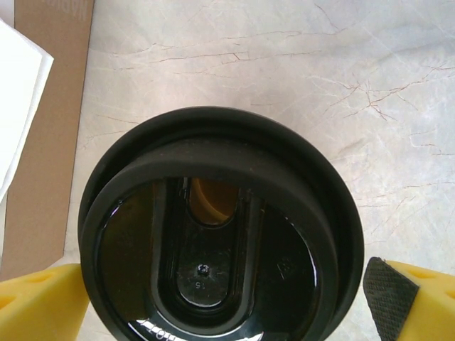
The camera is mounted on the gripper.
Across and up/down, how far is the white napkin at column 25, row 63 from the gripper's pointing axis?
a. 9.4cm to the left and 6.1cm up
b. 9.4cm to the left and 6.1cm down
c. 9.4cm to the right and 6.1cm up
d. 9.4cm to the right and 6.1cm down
a. 9.4cm to the left and 6.1cm up

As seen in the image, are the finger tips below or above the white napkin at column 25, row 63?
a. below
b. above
a. below

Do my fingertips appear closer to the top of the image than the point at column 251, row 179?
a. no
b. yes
a. no

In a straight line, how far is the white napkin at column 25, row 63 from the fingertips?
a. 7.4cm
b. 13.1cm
b. 13.1cm

